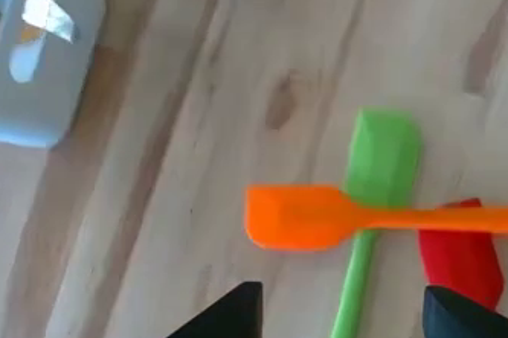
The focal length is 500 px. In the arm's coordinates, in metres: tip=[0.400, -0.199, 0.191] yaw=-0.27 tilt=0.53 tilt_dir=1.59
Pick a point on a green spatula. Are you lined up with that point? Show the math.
Green spatula: at (356, 276)
Going straight down, the gripper lands at: (363, 305)
Error right in the picture ≈ -0.005 m
Error up in the picture ≈ 0.016 m
Picture right, in the arm's axes = (cos(yaw), sin(yaw)) = (cos(-0.27), sin(-0.27)) = (0.964, -0.267)
Picture up, in the arm's axes = (-sin(yaw), cos(yaw)) = (0.267, 0.964)
Move = error right · picture right + error up · picture up = -0.005 · (0.964, -0.267) + 0.016 · (0.267, 0.964) = (-0.001, 0.017) m
Target = tip + move = (0.400, -0.199) + (-0.001, 0.017) = (0.399, -0.182) m
Distance to move = √((-0.001)² + 0.017²) = 0.017 m
Lined up (within 0.02 m)? 0.017 < 0.02, so yes
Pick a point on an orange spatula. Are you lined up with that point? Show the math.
Orange spatula: at (429, 220)
Going straight down, the gripper lands at: (363, 305)
Error right in the picture ≈ 0.036 m
Error up in the picture ≈ 0.045 m
Picture right, in the arm's axes = (cos(yaw), sin(yaw)) = (cos(-0.27), sin(-0.27)) = (0.964, -0.267)
Picture up, in the arm's axes = (-sin(yaw), cos(yaw)) = (0.267, 0.964)
Move = error right · picture right + error up · picture up = 0.036 · (0.964, -0.267) + 0.045 · (0.267, 0.964) = (0.047, 0.034) m
Target = tip + move = (0.400, -0.199) + (0.047, 0.034) = (0.447, -0.165) m
Distance to move = √(0.047² + 0.034²) = 0.058 m
Lined up (within 0.02 m)? 0.058 ≥ 0.02, so no
